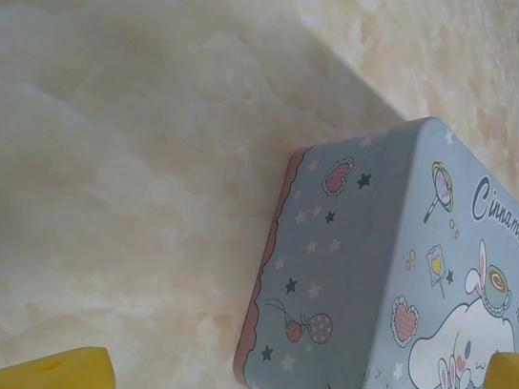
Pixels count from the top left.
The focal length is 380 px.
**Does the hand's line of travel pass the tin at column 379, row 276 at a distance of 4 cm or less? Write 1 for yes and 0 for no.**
1

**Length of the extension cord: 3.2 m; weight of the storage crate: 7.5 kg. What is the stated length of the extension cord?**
The stated length of the extension cord is 3.2 m.

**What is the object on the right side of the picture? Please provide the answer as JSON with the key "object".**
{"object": "decorated box"}

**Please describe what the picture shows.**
The picture shows a blue-grey box decorated with a white cartoon character, hearts and stars, resting on a cream marbled surface, with yellow gripper tips at the lower edge.

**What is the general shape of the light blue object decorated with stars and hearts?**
It is a rectangular box with rounded corners.

